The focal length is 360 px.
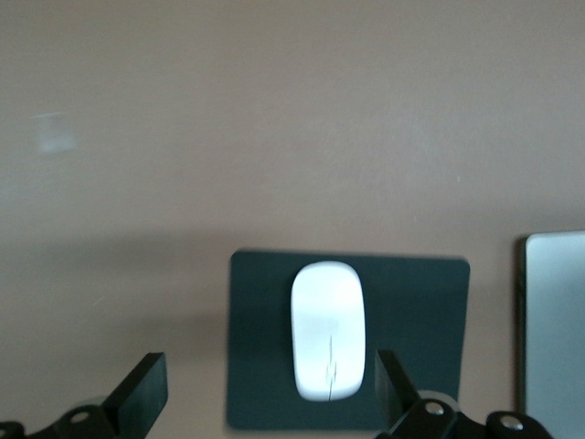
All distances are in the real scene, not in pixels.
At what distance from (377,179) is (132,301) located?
0.745ft

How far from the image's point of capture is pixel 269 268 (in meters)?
0.297

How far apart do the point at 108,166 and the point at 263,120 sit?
13.0 centimetres

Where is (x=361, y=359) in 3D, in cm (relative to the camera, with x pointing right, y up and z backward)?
(5.5, -11.3, -29.2)

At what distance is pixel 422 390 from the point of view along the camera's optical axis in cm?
31.6

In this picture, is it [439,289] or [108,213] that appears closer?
[108,213]

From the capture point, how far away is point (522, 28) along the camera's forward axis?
11.75 inches

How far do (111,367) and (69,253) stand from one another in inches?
3.96

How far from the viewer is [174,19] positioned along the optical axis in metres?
0.277

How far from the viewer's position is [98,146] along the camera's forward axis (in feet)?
0.920

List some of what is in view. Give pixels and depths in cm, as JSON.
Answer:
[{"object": "mouse", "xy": [326, 342], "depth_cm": 28.8}]

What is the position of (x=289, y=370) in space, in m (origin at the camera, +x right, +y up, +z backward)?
(-0.005, -0.127, -0.305)

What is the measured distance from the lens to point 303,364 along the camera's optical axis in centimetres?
28.8

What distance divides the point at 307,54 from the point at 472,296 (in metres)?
0.252

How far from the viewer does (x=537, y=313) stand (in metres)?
0.313

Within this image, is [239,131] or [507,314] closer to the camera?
[239,131]

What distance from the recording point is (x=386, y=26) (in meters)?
0.290
